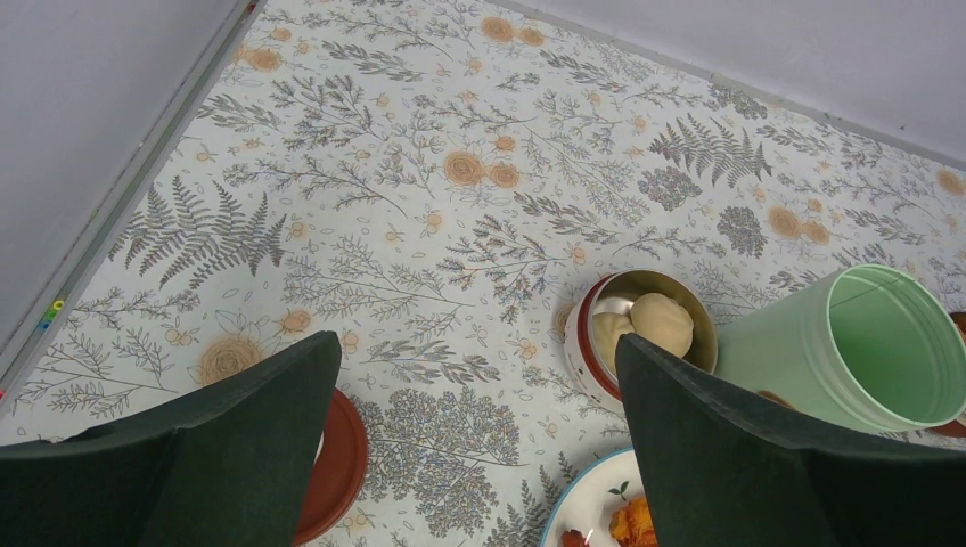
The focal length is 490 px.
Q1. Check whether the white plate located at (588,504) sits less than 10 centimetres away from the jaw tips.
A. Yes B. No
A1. B

